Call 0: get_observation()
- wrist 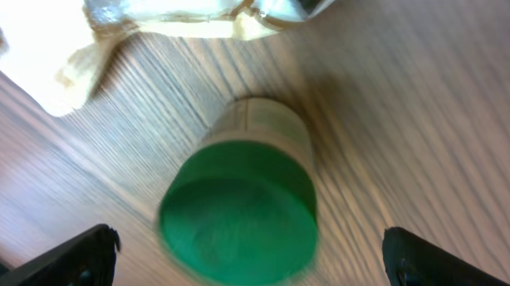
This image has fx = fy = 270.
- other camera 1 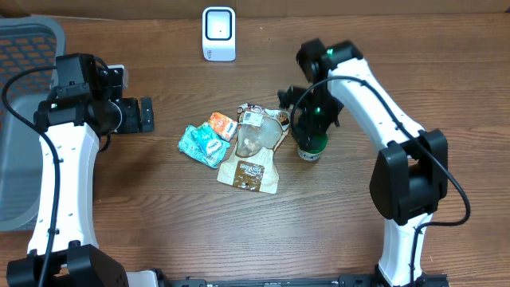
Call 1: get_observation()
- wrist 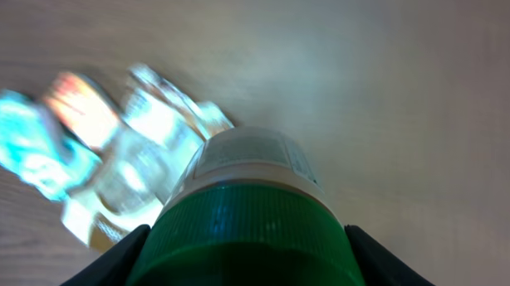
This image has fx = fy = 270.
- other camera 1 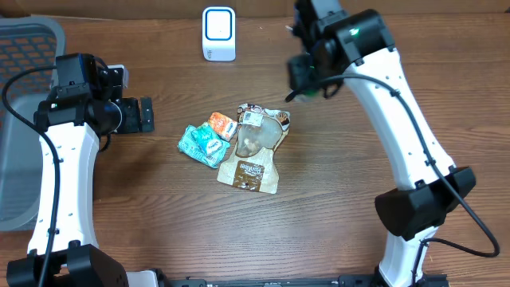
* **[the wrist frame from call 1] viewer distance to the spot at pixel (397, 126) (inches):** 12.6
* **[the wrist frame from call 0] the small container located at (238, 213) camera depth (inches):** 4.0
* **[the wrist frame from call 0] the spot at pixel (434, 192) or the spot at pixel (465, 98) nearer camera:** spot at pixel (465, 98)
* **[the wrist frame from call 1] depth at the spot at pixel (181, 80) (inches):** 12.6
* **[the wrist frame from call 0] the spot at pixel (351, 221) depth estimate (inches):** 7.8
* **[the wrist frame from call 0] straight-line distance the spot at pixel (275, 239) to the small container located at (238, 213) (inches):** 0.7
